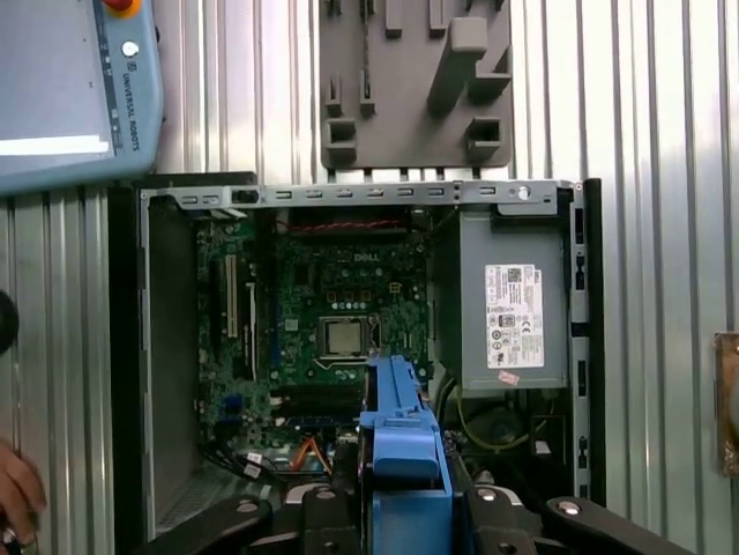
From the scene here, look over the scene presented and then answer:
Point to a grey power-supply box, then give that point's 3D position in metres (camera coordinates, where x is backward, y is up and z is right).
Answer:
(508,313), at (-0.343, -0.023, 0.105)

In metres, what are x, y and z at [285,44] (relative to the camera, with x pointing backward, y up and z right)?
(-0.501, 0.263, -0.093)

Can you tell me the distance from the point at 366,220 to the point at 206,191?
118mm

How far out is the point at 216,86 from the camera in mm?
501

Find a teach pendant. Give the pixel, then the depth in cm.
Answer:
(69, 94), 47.1 cm

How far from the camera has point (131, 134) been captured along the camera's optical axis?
46.2 cm

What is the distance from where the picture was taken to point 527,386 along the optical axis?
0.342 metres

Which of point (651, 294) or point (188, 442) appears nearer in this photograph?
point (188, 442)

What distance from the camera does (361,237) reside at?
1.382 ft

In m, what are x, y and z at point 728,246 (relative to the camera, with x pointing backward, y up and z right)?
(-0.501, 0.040, 0.398)

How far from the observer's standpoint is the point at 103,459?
1.647ft

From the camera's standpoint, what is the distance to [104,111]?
467 millimetres

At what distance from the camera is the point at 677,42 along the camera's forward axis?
0.502 m

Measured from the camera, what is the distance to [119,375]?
1.076ft

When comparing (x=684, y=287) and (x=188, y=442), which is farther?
(x=684, y=287)

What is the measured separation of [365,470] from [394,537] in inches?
0.79

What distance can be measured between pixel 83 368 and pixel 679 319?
66.3 cm

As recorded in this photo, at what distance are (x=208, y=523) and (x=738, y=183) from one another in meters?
0.622
